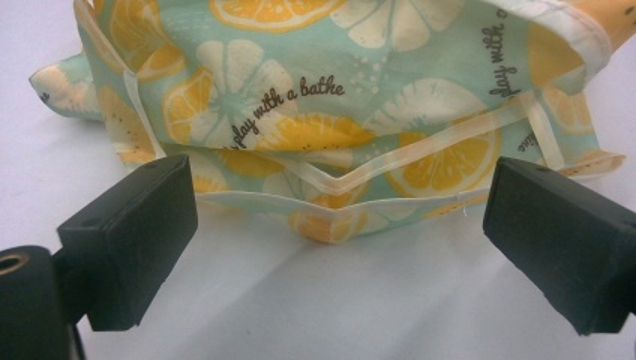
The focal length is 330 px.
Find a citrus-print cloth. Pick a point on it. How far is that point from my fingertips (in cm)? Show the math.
Where the fingertips would meet: pixel (347, 186), depth ≈ 11.2 cm
Citrus-print cloth: pixel (342, 108), depth ≈ 10.4 cm
Ahead = object depth − fingertip depth = 10.4 − 11.2 = -0.8 cm
Right of the fingertips ≈ -0.2 cm
Down from the fingertips ≈ -2.5 cm
Distance = √(ahead² + right² + down²) = √((-0.8)² + (-0.2)² + (-2.5)²) = 2.6 cm
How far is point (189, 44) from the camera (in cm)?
11.3
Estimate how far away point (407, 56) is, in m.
0.099
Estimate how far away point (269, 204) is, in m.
0.116
